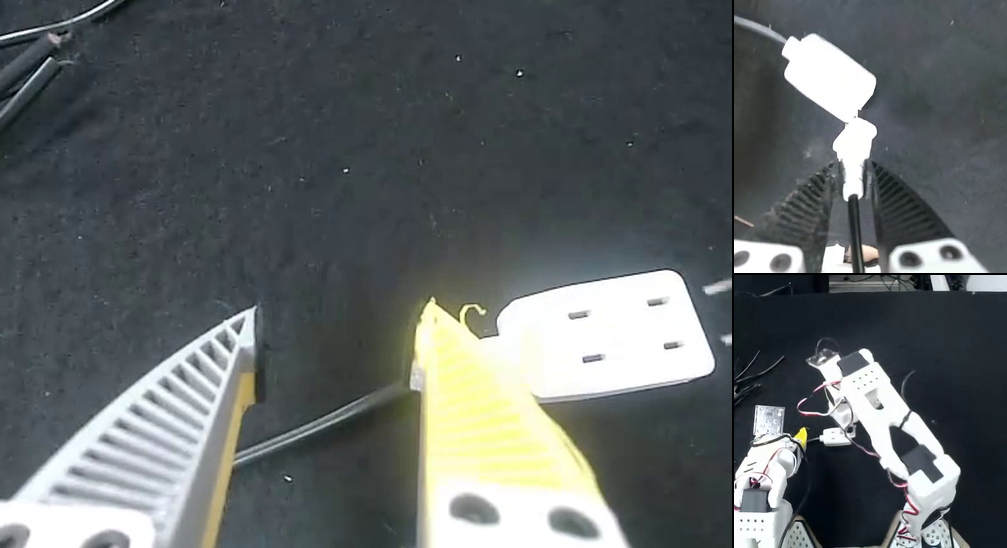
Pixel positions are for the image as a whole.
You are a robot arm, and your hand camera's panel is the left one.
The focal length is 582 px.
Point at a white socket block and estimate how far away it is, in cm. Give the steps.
Position in the image: (606, 334)
Endpoints: (514, 353), (700, 321)
Span in the image = √((700 - 514)² + (353 - 321)²) = 189 px
Physical span ≈ 4.9 cm
Depth = focal length · physical span / span in the image = 582 · 4.9 / 189 = 15.1 cm
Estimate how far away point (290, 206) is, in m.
0.199
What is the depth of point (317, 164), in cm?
20.6
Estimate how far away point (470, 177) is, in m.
0.202
